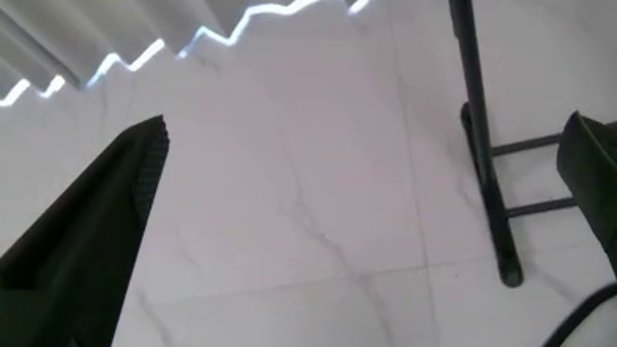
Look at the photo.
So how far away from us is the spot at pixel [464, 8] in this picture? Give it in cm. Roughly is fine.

about 62 centimetres

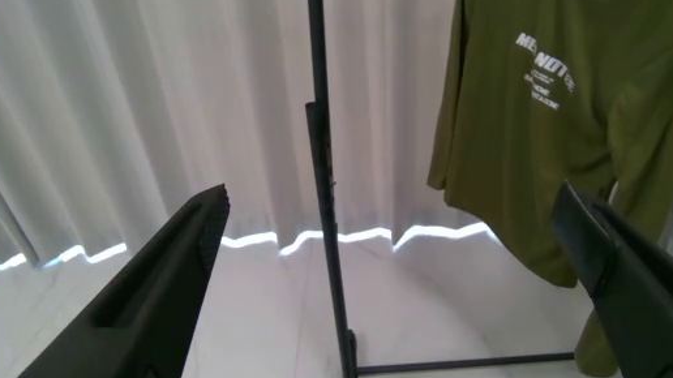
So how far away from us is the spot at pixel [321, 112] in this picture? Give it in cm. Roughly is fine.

about 64 centimetres

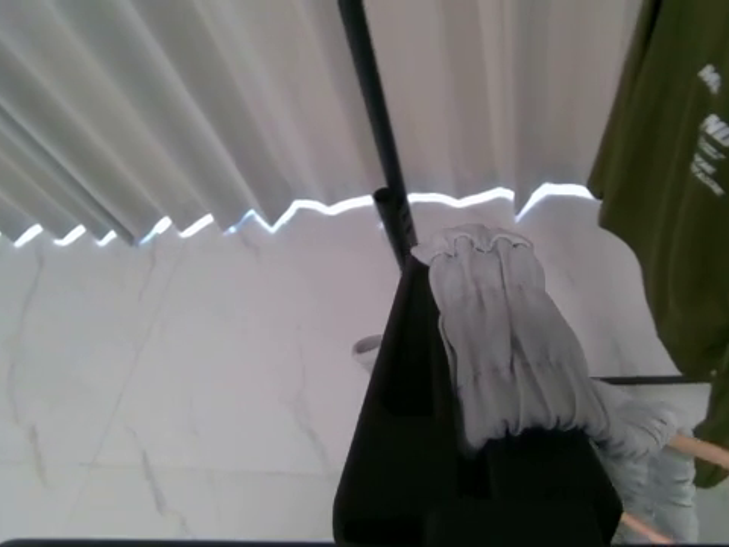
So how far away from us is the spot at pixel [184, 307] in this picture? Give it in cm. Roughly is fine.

about 153 centimetres

